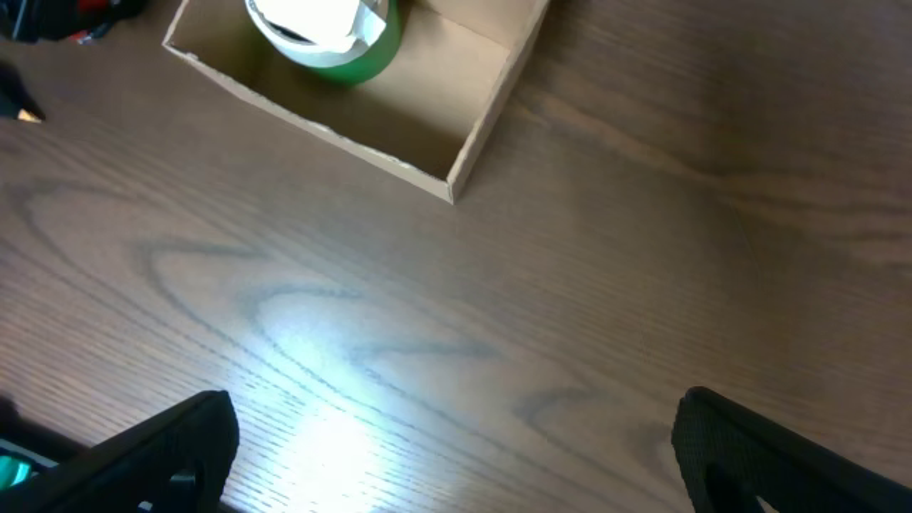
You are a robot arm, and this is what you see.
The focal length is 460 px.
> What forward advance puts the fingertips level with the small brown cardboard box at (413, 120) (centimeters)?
Something like 30.4 centimeters.
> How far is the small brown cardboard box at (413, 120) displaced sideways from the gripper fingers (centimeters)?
3.2 centimeters to the left, more or less.
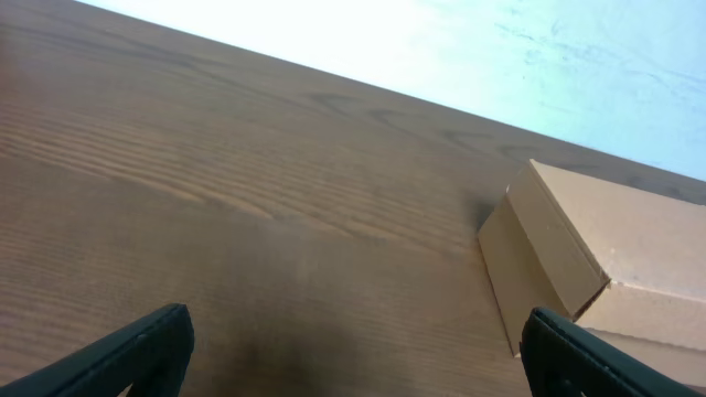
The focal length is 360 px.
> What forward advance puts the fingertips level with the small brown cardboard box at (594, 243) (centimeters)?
Something like 12.7 centimeters.
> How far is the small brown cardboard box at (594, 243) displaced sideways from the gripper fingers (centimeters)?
15.7 centimeters to the right, more or less.
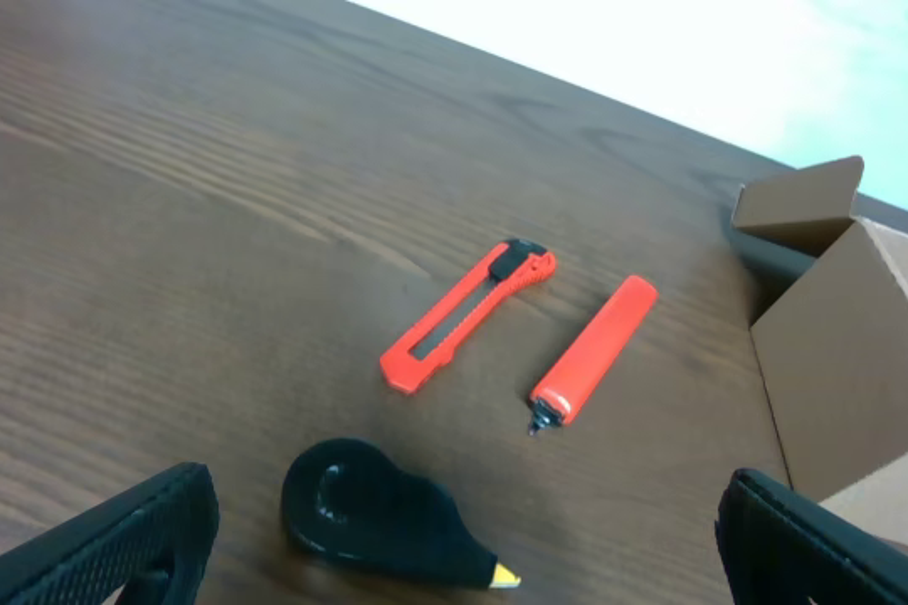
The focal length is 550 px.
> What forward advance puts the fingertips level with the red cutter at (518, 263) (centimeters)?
Something like 23.3 centimeters.
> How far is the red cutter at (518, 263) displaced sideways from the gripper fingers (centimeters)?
3.2 centimeters to the right, more or less.
